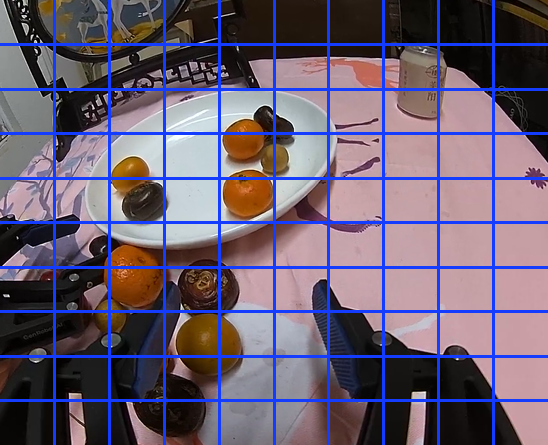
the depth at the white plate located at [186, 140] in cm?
31.3 centimeters.
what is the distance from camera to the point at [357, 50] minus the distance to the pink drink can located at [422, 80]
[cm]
62.5 centimeters.
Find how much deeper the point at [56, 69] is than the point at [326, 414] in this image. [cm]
76.8 centimeters.
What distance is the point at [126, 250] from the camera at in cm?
16.8 centimeters.
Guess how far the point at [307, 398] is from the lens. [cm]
12.9 centimeters.
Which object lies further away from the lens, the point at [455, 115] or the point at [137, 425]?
The point at [455, 115].
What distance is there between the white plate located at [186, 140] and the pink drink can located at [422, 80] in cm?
30.3 centimeters.
